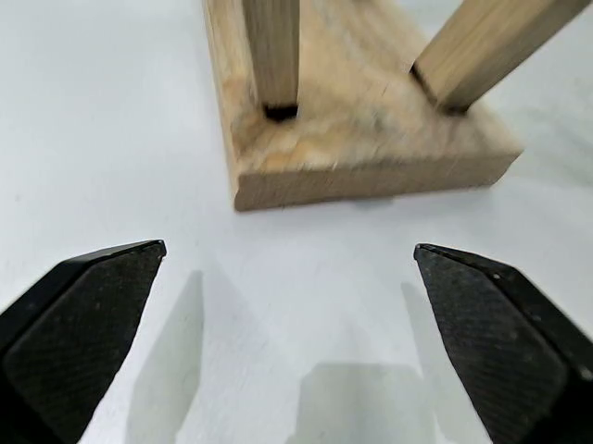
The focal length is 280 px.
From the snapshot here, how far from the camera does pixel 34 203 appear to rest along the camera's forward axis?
12.5 cm

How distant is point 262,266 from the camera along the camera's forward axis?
126 mm

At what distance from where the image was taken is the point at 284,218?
138mm

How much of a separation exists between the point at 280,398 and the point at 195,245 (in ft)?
0.24

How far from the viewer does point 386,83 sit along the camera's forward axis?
15.9cm

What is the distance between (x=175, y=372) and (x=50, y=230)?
8.3 cm

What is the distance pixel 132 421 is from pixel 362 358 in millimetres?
85

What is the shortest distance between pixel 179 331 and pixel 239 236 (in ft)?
0.15

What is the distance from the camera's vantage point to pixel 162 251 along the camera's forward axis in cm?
9.7

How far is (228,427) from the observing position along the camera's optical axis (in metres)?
0.10

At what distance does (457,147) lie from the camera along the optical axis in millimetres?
142

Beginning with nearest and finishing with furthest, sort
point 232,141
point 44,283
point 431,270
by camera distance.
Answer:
point 44,283, point 431,270, point 232,141

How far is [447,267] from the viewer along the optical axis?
82mm

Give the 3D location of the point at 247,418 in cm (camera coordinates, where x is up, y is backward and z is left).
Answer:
(-6.4, -9.9, 1.8)

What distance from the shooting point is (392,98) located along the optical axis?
153mm

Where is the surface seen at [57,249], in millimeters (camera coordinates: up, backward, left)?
(-5, -117, 100)

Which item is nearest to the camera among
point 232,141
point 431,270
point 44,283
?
point 44,283

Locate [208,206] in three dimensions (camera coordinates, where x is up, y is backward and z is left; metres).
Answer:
(0.015, -0.136, 0.044)

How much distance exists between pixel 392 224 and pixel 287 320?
7.3 cm

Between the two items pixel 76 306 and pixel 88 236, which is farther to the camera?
pixel 88 236

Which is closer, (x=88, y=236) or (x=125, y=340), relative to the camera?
(x=125, y=340)

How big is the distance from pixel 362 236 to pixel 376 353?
0.05 meters

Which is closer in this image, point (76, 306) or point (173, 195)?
point (76, 306)
